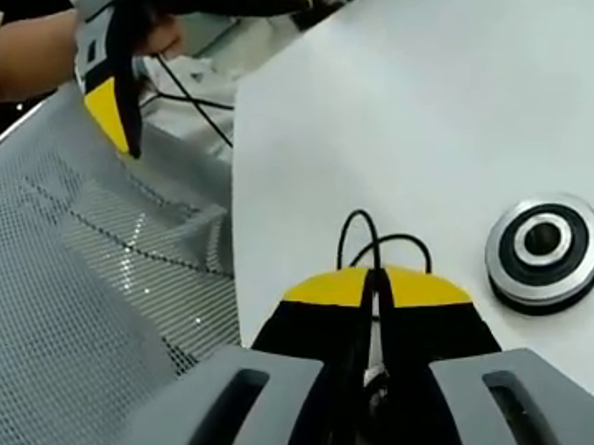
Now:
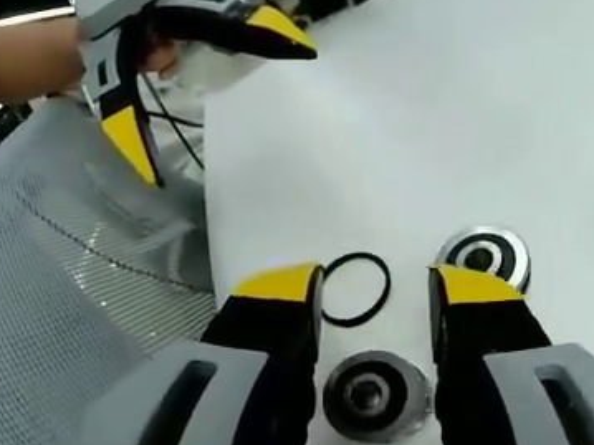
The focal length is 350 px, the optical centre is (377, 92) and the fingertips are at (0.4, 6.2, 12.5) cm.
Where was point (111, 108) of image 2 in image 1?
[94, 83]
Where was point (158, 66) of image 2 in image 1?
[160, 45]
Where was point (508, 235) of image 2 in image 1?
[579, 207]
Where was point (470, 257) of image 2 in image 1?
[532, 234]
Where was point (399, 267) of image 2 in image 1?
[441, 250]
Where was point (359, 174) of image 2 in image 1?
[397, 146]
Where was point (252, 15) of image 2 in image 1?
out of view
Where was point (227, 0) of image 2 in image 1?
out of view
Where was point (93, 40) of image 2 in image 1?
[87, 22]
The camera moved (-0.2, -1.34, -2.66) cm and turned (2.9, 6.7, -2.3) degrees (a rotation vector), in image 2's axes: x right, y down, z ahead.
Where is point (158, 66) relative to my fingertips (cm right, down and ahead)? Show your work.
In image 1: (160, 45)
Lens distortion: too large to triangulate
Depth ~ 24.3 cm
Right of the camera ~ -17.7 cm
Down from the camera ~ -2.1 cm
Offset = (right, down, depth) - fingertips = (-17.7, -2.1, 24.3) - (0.4, 6.2, 12.5) = (-18.1, -8.3, 11.8) cm
Between the fingers? no
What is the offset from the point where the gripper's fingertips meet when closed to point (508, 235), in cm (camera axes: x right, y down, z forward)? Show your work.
In image 1: (579, 207)
Lens distortion: too large to triangulate
Depth ~ 13.5 cm
Right of the camera ~ 5.7 cm
Down from the camera ~ 6.2 cm
Offset = (right, down, depth) - fingertips = (5.7, 6.2, 13.5) - (0.4, 6.2, 12.5) = (5.3, 0.0, 1.0) cm
Between the fingers? no
